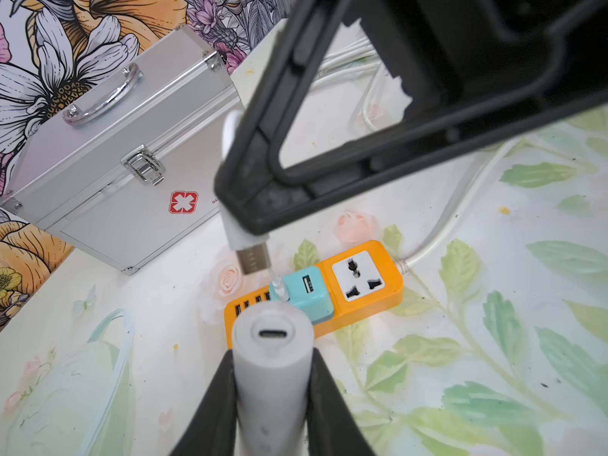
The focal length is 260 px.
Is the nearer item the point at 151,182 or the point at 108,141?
the point at 108,141

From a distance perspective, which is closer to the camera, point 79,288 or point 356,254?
point 356,254

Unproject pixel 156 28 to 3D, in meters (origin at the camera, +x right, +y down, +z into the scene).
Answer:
(-0.281, -0.356, 0.447)

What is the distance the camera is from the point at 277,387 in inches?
2.78

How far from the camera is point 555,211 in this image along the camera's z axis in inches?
9.64

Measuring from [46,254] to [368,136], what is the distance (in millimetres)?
599

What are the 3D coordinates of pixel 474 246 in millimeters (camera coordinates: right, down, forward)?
(149, 15, 247)

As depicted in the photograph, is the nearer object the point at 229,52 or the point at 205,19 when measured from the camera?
the point at 205,19

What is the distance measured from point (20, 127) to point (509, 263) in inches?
24.78

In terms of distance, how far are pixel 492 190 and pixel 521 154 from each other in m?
0.05

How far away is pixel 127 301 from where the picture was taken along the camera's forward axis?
322mm

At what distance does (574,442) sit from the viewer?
177 millimetres

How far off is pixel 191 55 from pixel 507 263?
344 millimetres

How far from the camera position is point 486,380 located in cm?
20.0

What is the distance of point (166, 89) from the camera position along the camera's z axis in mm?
231

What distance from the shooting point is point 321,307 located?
0.20m

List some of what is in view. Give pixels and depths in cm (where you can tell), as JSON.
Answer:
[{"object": "cable plug", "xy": [252, 259]}, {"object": "electric toothbrush", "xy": [273, 394], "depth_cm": 7.0}]

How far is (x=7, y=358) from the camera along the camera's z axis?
0.33m
